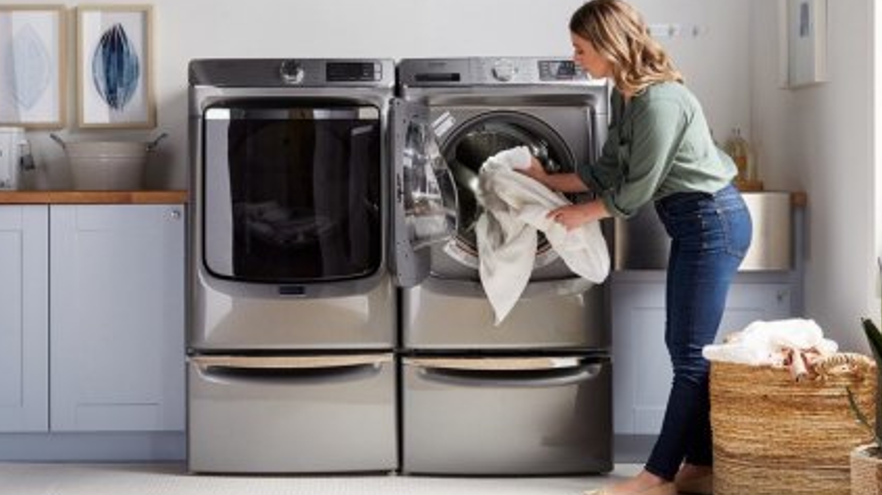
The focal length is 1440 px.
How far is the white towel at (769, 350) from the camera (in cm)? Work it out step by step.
Edges: (702, 355), (837, 344)
Actual size ≈ 33.5 cm
Size in pixels = sqrt((837 - 702)^2 + (355 - 344)^2) = 135 px
Distance from the camera = focal length * actual size / size in pixels = 1440 * 33.5 / 135 = 357.3 cm
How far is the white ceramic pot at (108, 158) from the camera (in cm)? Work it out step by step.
Edges: (49, 135), (166, 135)
Actual size ≈ 39.0 cm
Size in pixels = 166 - 49 = 117 px
Distance from the camera = focal length * actual size / size in pixels = 1440 * 39.0 / 117 = 480.0 cm
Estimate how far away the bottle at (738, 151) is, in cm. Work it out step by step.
Edges: (731, 130), (750, 176)
Actual size ≈ 17.0 cm
Size in pixels = sqrt((750 - 731)^2 + (176 - 130)^2) = 50 px
Distance from the camera = focal length * actual size / size in pixels = 1440 * 17.0 / 50 = 489.6 cm
